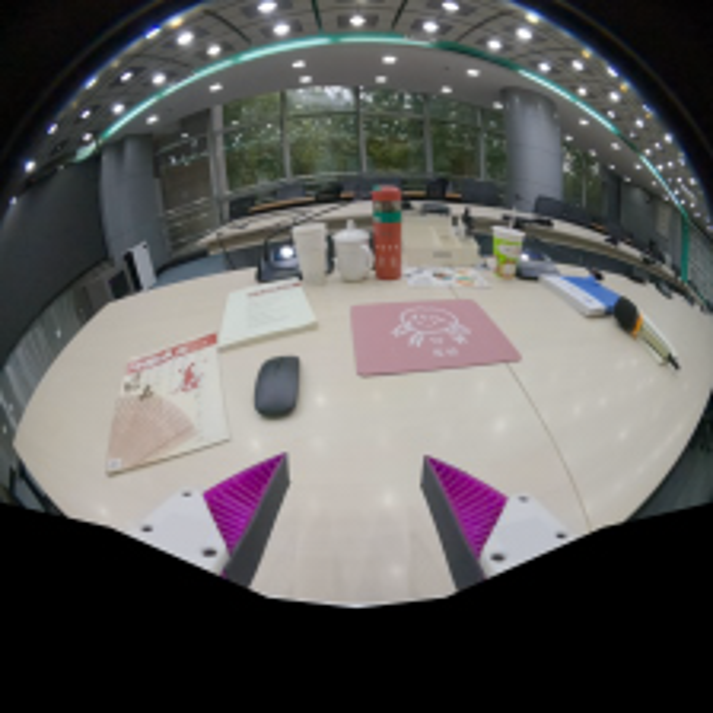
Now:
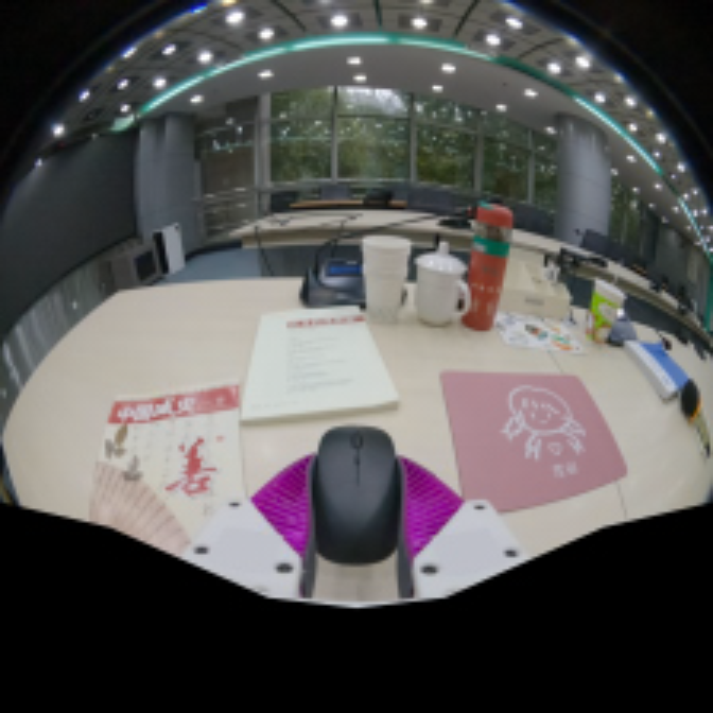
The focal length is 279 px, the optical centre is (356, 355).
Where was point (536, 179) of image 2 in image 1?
[489, 154]
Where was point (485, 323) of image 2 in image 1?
[393, 273]
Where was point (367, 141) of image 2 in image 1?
[320, 137]
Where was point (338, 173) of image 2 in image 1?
[293, 172]
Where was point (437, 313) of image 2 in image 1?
[353, 272]
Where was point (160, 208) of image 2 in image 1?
[127, 229]
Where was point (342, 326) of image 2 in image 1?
[284, 290]
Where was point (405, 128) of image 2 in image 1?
[355, 122]
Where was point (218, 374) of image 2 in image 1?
[201, 331]
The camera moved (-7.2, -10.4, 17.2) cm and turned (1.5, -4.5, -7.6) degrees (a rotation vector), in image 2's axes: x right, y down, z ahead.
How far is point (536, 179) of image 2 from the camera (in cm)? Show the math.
Same point in image 1: (489, 154)
Lens distortion: too large to triangulate
Depth by eye ≈ 388.3 cm
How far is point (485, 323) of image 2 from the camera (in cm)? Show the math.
Same point in image 1: (393, 273)
Lens distortion: too large to triangulate
Depth by eye ≈ 46.2 cm
